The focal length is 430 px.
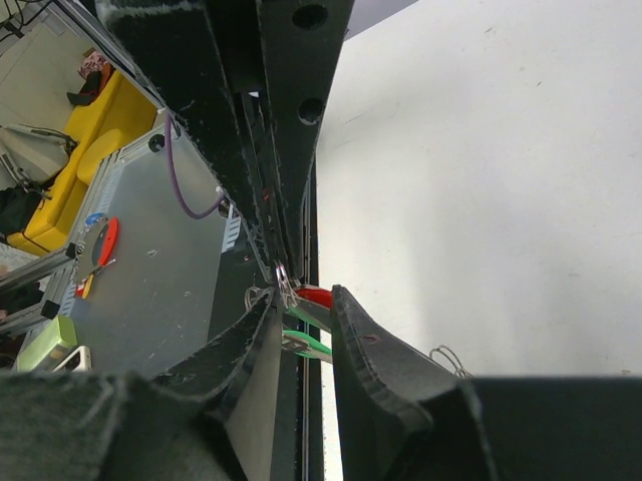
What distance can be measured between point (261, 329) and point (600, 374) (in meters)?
0.293

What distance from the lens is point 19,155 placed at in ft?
7.883

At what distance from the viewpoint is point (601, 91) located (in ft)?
1.367

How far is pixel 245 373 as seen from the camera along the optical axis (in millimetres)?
76

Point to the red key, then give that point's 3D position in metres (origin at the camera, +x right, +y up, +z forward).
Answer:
(316, 296), at (-0.002, -0.023, 0.176)

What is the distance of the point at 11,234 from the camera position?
2254mm

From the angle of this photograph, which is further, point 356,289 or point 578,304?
point 356,289

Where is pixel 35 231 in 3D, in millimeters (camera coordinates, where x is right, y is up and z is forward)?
(-1489, 44, 2200)

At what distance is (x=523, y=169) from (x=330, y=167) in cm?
23.7

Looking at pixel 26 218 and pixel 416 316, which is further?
pixel 26 218

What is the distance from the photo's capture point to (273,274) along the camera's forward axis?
0.171 meters

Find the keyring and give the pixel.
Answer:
(283, 276)

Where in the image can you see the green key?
(310, 347)

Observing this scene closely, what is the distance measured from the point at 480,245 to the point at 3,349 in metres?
0.924

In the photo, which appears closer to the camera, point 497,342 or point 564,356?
point 564,356

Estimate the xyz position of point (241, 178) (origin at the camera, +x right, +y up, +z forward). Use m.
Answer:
(-0.026, 0.020, 0.139)

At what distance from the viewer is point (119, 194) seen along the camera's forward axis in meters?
0.866

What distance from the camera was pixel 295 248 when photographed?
0.165 meters

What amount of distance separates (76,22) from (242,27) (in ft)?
2.585

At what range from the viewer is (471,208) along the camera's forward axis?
422mm
